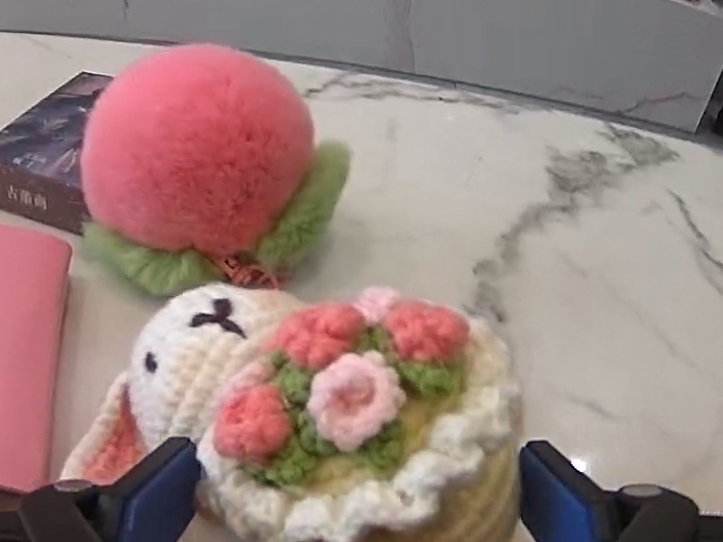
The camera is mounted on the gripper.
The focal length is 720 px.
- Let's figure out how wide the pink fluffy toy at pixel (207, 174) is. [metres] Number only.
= 0.087
